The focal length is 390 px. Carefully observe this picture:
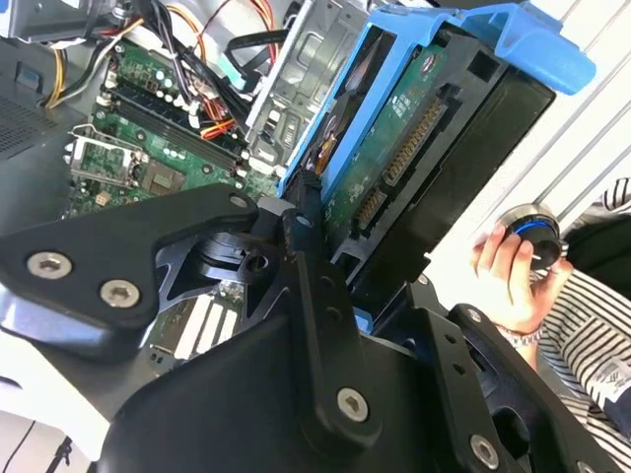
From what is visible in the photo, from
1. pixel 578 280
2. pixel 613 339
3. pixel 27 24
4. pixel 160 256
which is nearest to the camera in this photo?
pixel 160 256

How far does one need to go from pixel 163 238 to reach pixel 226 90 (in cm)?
28.2

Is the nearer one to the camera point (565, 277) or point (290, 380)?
point (290, 380)

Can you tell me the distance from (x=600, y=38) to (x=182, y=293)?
1.490 ft

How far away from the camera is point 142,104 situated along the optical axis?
36.9 centimetres

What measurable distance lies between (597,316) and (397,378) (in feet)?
2.482

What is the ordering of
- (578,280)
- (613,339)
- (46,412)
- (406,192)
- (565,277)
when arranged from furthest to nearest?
(578,280), (613,339), (565,277), (406,192), (46,412)

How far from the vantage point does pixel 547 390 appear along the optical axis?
0.096 metres

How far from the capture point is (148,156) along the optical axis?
42.3cm

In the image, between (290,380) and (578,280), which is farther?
(578,280)

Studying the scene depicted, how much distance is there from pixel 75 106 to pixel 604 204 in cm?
82.0

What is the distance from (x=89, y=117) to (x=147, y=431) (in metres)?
0.447

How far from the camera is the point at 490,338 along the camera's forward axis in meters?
0.107

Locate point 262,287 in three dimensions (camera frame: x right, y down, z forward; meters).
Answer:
(-0.015, 0.015, 0.113)

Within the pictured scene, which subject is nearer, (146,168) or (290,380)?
(290,380)

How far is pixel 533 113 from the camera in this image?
93 mm

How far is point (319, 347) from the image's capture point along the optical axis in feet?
0.230

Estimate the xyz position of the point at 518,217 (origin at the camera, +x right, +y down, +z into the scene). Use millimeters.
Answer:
(238, -20, 453)

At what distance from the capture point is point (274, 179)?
1.420 feet

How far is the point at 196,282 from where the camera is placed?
10.5cm

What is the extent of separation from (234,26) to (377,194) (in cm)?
33.3

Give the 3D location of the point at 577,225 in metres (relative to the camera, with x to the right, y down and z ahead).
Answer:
(0.491, -0.018, 0.721)

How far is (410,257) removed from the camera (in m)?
0.116
